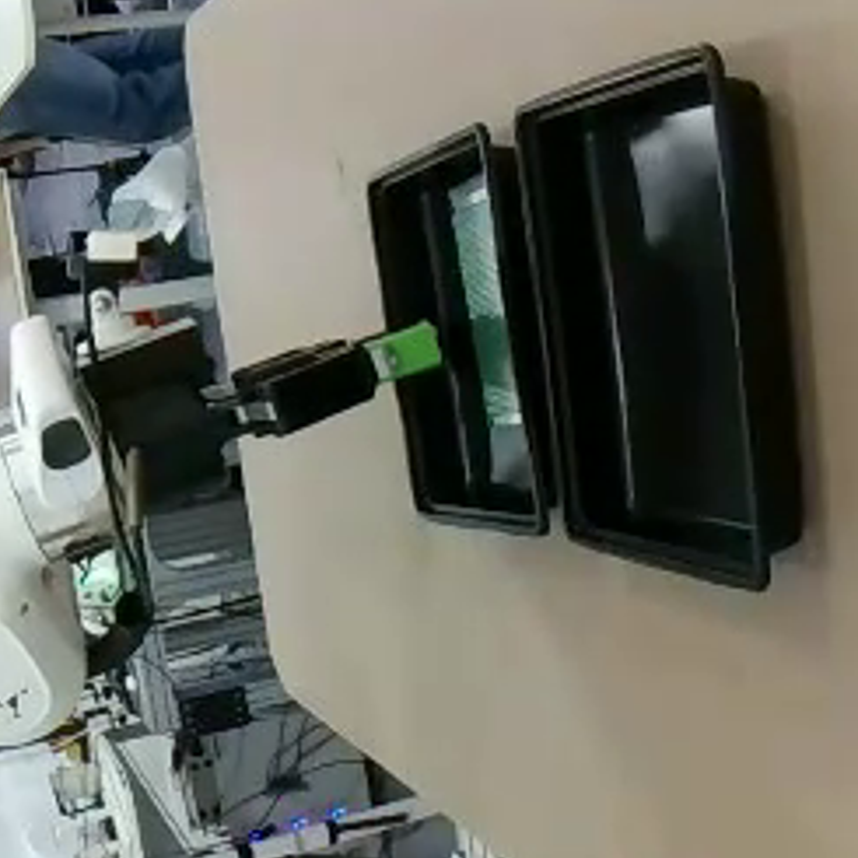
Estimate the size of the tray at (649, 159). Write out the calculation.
True size: about 19.2 cm
Edge pixels: (634, 69), (697, 577)
Size in the image = sqrt((697 - 634)^2 + (577 - 69)^2) = 512 px
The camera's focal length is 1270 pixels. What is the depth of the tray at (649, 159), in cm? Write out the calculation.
Depth = focal length * true size / size in the image = 1270 * 19.2 / 512 = 47.6 cm
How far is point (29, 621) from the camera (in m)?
0.62
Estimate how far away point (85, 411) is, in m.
0.61
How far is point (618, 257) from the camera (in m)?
0.51
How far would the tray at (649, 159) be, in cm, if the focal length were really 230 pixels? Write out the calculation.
Depth = focal length * true size / size in the image = 230 * 19.2 / 512 = 8.6 cm
